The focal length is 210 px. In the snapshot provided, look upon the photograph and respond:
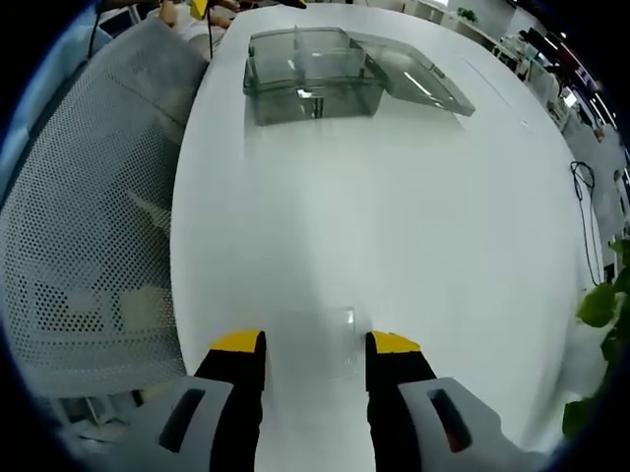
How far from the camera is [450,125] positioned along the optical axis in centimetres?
17.3

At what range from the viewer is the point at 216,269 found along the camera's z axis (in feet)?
0.428

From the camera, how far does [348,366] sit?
115 millimetres

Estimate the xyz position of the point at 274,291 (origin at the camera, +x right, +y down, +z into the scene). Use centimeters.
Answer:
(-2.7, 3.2, 12.8)

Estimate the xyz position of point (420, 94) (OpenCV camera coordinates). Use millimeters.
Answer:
(92, -128, 132)

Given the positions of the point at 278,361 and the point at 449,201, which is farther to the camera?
the point at 449,201

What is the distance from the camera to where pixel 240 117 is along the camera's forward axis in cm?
16.7

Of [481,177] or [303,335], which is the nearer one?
[303,335]

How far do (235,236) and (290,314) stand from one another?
6.4 cm

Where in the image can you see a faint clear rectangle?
[331, 339]

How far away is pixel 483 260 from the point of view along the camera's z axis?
134 millimetres

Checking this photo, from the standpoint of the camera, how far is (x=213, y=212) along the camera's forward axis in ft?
0.462

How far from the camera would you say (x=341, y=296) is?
5.01 inches

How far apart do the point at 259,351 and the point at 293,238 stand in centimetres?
7.5

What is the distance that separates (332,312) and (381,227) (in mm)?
66

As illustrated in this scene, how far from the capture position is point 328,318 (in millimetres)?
124

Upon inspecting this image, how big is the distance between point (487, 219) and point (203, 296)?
0.244 meters

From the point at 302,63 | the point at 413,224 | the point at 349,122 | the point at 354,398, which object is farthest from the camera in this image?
the point at 302,63
